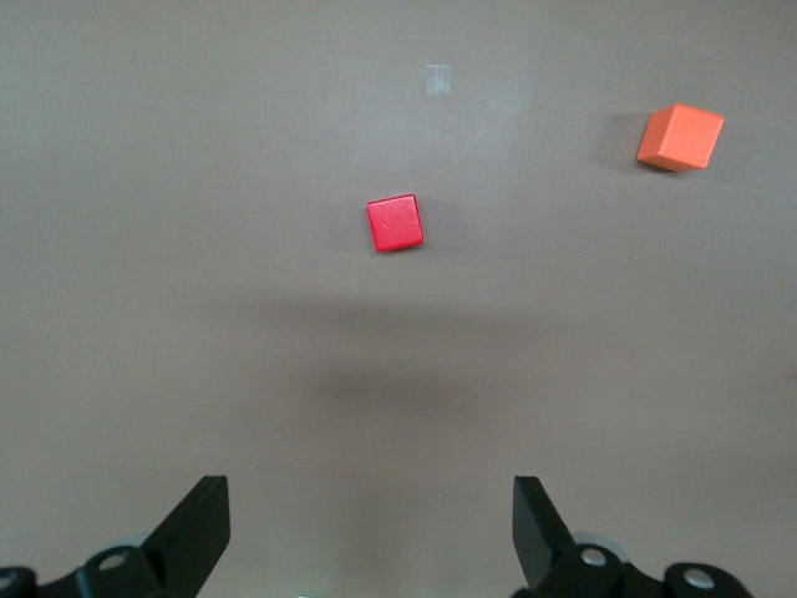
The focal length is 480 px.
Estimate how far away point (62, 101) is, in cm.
50.2
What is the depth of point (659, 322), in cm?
54.1
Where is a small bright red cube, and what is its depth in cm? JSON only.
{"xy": [394, 217], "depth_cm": 47.5}
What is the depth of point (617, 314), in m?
0.540
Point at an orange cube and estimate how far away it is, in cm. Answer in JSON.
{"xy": [681, 133], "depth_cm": 45.4}
